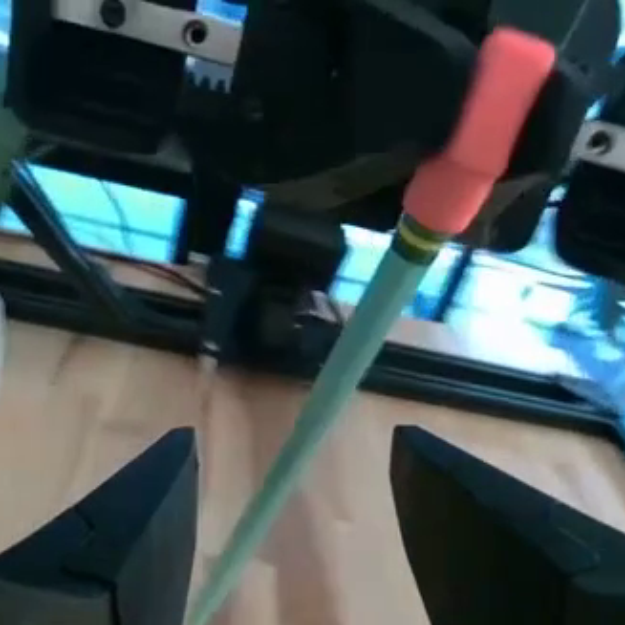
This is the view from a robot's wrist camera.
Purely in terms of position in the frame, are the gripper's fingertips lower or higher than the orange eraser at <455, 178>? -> lower
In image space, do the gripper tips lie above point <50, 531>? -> yes
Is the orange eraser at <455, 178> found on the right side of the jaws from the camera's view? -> yes
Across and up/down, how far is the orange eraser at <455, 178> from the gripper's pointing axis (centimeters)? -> right: 2.5cm, up: 4.5cm
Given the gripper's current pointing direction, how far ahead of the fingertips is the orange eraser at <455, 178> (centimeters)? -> about 1.3cm
